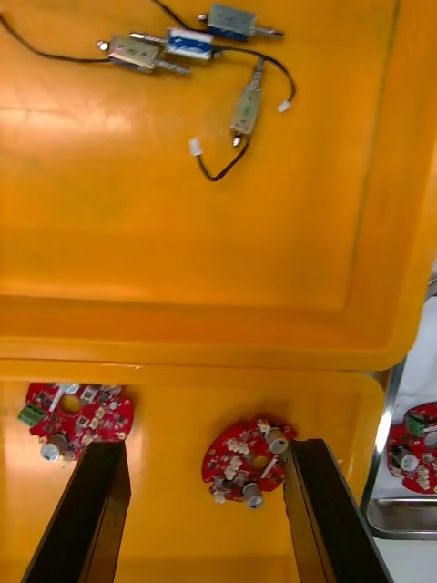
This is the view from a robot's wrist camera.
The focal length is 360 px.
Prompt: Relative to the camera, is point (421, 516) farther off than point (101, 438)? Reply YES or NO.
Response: YES

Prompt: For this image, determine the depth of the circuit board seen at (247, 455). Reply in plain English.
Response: 316 mm from the camera.

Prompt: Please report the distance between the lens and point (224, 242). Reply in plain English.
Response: Point (224, 242) sits about 280 mm away.

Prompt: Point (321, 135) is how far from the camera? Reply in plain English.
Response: Maybe 265 mm.

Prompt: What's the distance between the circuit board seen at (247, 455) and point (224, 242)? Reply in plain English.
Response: About 189 mm apart.

